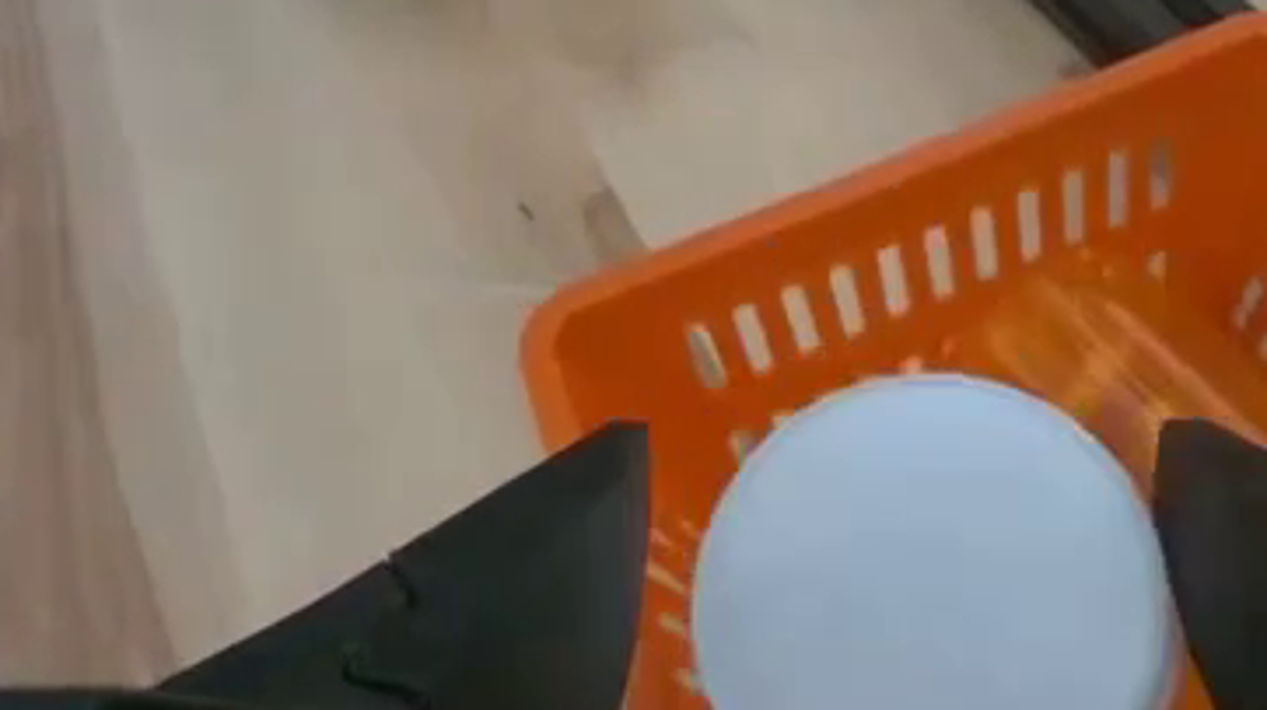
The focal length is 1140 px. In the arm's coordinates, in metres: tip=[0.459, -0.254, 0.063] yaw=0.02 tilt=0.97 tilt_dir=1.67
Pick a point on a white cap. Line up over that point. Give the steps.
White cap: pixel (929, 578)
Going straight down, the gripper lands at: (908, 464)
Gap right in the image ≈ 0.001 m
Gap up in the image ≈ -0.011 m
Image right, in the arm's axes = (cos(yaw), sin(yaw)) = (cos(0.02), sin(0.02)) = (1.000, 0.020)
Image up, in the arm's axes = (-sin(yaw), cos(yaw)) = (-0.020, 1.000)
Move = gap right * image right + gap up * image up = 0.001 * (1.000, 0.020) + (-0.011) * (-0.020, 1.000) = (0.001, -0.011) m
Goal = tip + move = (0.459, -0.254) + (0.001, -0.011) = (0.460, -0.265) m
Distance to move = sqrt(0.001^2 + (-0.011)^2) = 0.011 m
Already lined up (within 0.02 m)? 0.011 < 0.02, so yes
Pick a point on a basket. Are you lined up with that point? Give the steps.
Basket: pixel (1226, 162)
Going straight down, the gripper lands at: (908, 464)
Gap right in the image ≈ 0.046 m
Gap up in the image ≈ 0.056 m
Image right, in the arm's axes = (cos(yaw), sin(yaw)) = (cos(0.02), sin(0.02)) = (1.000, 0.020)
Image up, in the arm's axes = (-sin(yaw), cos(yaw)) = (-0.020, 1.000)
Move = gap right * image right + gap up * image up = 0.046 * (1.000, 0.020) + 0.056 * (-0.020, 1.000) = (0.045, 0.057) m
Goal = tip + move = (0.459, -0.254) + (0.045, 0.057) = (0.504, -0.197) m
Distance to move = sqrt(0.045^2 + 0.057^2) = 0.073 m
Lined up (within 0.02 m)? 0.073 >= 0.02, so no
